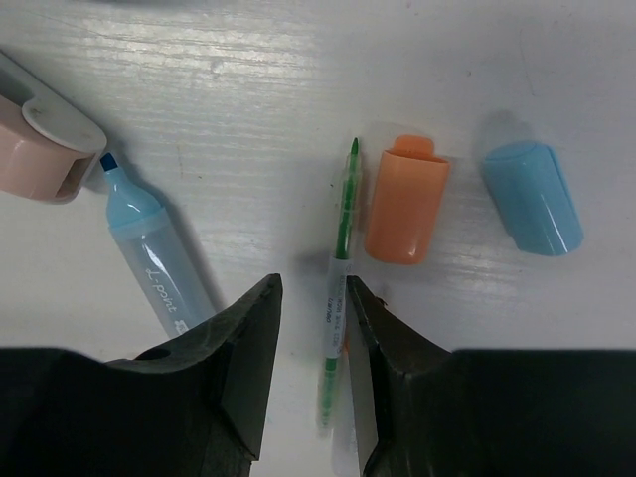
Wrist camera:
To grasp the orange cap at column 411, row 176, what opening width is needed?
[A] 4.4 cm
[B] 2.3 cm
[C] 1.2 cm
[B] 2.3 cm

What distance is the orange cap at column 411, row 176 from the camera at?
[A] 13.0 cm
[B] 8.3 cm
[A] 13.0 cm

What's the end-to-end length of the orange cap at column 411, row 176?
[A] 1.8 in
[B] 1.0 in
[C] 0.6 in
[A] 1.8 in

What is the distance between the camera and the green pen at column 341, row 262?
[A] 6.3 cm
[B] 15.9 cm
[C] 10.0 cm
[B] 15.9 cm

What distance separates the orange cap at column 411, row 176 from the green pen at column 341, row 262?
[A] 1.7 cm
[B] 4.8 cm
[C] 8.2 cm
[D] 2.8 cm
[B] 4.8 cm

